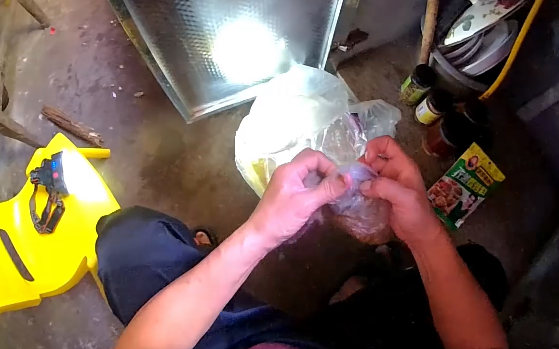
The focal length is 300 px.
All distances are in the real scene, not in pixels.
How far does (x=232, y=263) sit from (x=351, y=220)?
142 millimetres

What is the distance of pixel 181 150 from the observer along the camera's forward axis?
2.782 ft

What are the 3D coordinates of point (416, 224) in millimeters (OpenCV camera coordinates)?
(145, 56, 291)

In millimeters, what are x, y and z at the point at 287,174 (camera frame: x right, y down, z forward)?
(8, 0, 316)

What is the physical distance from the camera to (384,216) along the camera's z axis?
327 millimetres

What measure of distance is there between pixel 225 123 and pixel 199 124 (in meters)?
0.086

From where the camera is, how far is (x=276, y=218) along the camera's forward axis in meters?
0.299

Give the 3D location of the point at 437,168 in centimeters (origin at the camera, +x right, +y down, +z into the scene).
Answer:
(40.7, -1.0, 69.1)

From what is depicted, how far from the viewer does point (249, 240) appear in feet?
0.979

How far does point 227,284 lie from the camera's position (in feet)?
1.006

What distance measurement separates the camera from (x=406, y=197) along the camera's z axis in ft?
0.939

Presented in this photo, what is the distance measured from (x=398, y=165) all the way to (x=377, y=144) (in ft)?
0.110

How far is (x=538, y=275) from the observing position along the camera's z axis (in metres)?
0.542

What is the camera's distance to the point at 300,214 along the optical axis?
29.8 cm

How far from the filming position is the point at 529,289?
1.786 feet
